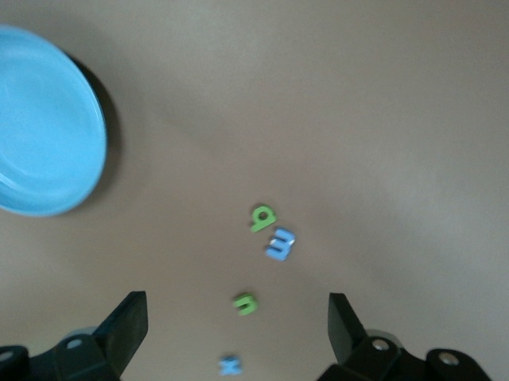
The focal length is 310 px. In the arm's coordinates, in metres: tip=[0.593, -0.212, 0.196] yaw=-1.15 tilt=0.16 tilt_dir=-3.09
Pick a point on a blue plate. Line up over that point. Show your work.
Blue plate: at (48, 135)
Where the gripper would land: (258, 206)
Offset right in the picture ≈ -0.241 m
Offset up in the picture ≈ 0.087 m
Picture right, in the arm's axes = (cos(yaw), sin(yaw)) = (cos(-1.15), sin(-1.15)) = (0.408, -0.913)
Picture up, in the arm's axes = (-sin(yaw), cos(yaw)) = (0.913, 0.408)
Move = offset right × picture right + offset up × picture up = -0.241 × (0.408, -0.913) + 0.087 × (0.913, 0.408) = (-0.019, 0.256) m
New position = tip + move = (0.593, -0.212) + (-0.019, 0.256) = (0.574, 0.044) m
Length of the move = √((-0.019)² + 0.256²) = 0.257 m
Lined up before the move (within 0.02 m)? 0.257 ≥ 0.02, so no
